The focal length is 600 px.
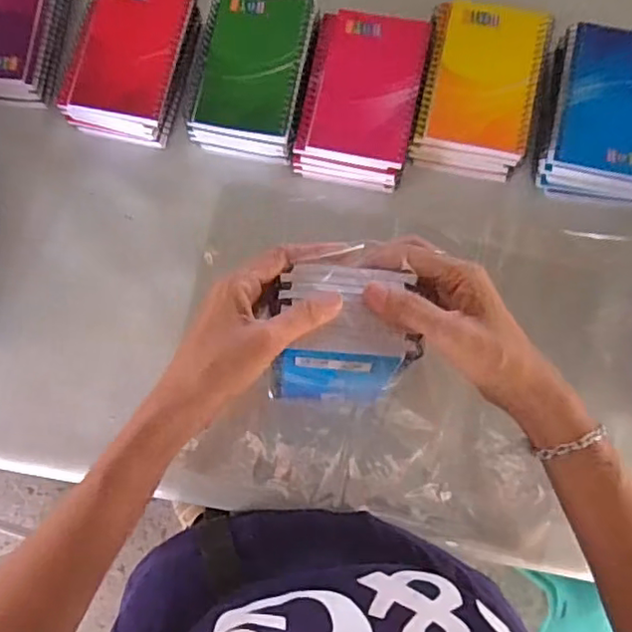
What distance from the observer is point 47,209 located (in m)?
0.515

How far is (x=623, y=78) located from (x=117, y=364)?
1.563 ft

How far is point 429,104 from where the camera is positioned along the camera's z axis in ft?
1.716

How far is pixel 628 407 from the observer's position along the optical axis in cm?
50.7

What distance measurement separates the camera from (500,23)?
535mm

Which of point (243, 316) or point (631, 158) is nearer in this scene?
point (243, 316)

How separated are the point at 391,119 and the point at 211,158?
156 millimetres

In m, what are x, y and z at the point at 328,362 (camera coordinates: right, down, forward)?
(0.008, 0.032, 0.402)

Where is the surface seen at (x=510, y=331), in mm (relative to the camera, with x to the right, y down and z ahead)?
(116, 11, 381)

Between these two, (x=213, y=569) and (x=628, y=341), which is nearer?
(x=213, y=569)

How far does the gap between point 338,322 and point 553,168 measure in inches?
10.34

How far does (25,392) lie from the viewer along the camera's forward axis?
483 mm

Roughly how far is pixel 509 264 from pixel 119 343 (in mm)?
340

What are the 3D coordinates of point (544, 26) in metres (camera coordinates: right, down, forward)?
(0.185, -0.236, 0.533)

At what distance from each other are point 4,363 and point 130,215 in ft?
0.553

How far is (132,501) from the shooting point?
13.31 inches

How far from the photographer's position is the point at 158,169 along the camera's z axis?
530 mm

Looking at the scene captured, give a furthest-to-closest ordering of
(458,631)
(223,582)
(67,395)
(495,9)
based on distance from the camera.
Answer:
(495,9)
(67,395)
(223,582)
(458,631)

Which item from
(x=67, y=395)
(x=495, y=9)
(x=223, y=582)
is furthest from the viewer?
(x=495, y=9)

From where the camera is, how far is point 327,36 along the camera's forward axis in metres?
0.523

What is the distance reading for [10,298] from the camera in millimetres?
498

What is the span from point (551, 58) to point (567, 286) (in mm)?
198

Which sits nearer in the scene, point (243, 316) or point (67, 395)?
point (243, 316)
